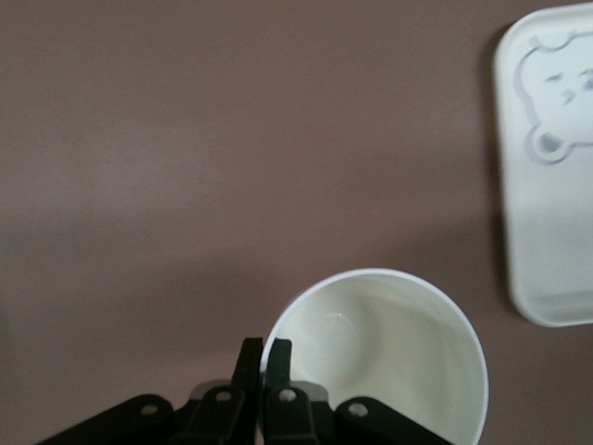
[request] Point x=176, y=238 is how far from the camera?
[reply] It's roughly 12.7 inches from the lens.
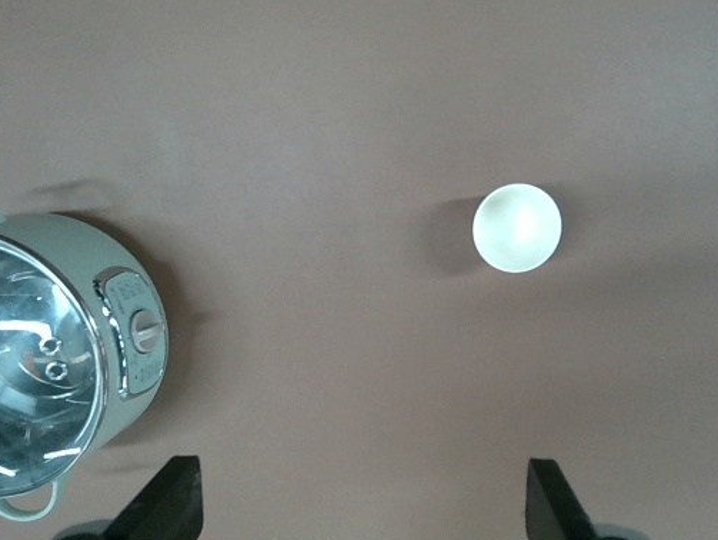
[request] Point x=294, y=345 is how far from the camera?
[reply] It's roughly 23.6 inches from the lens.
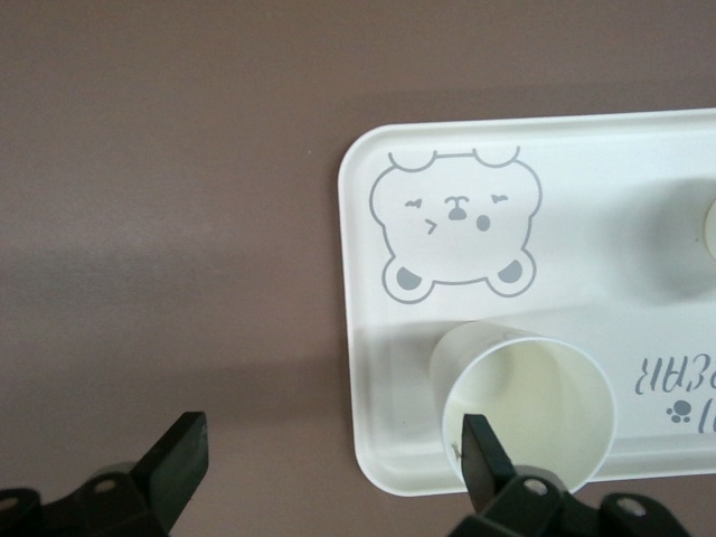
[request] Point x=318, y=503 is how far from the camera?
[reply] It's roughly 10.8 inches from the lens.
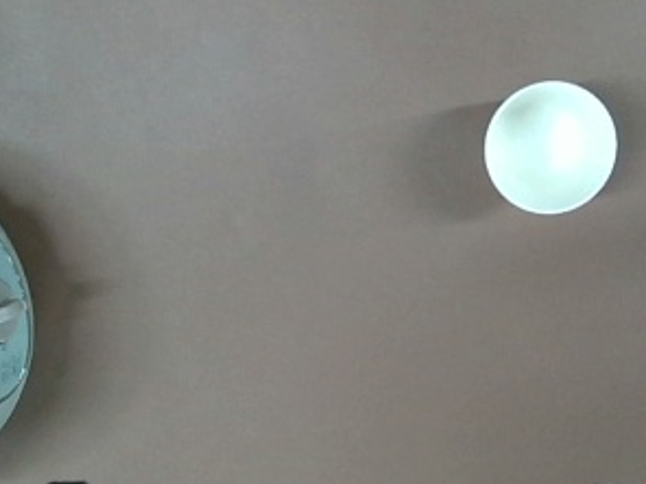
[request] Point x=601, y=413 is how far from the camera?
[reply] It's roughly 23.3 inches from the lens.
